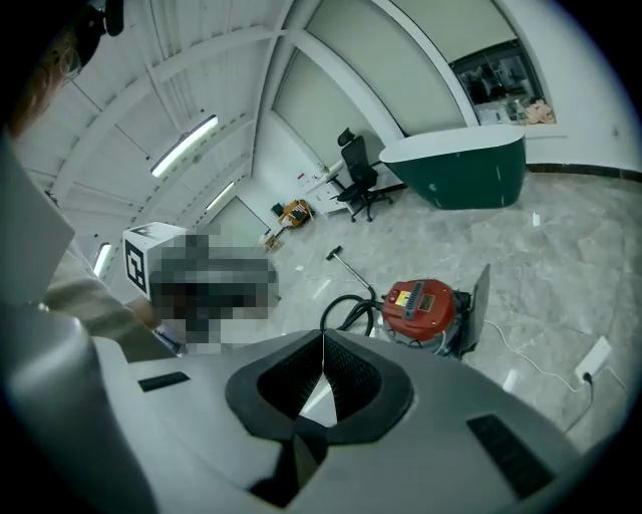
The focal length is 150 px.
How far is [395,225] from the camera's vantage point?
1.54 m

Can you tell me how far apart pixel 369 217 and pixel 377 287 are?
3.620ft

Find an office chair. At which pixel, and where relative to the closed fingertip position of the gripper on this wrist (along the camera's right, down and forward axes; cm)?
(355, 172), offset (50.9, -127.6, 190.5)

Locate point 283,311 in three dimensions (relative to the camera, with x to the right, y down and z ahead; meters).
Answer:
(-0.489, 0.718, 1.888)

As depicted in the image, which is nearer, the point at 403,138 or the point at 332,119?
the point at 403,138

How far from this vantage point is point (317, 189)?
2656 mm

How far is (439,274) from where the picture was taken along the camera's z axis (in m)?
0.86

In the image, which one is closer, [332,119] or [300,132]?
[332,119]

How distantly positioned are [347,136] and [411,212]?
1.40 metres

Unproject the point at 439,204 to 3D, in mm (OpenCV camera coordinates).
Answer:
(1091, -480, 1149)

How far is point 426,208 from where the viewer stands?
135.3 cm

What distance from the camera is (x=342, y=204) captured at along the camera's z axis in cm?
255.0

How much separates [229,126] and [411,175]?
131.82 inches

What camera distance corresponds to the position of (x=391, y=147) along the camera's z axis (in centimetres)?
135.3

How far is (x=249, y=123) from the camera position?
2.38m

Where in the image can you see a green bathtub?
[461,172]

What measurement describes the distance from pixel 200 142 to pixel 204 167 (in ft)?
2.79

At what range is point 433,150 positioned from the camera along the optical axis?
3.481 feet

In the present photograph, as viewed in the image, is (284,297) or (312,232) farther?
(312,232)
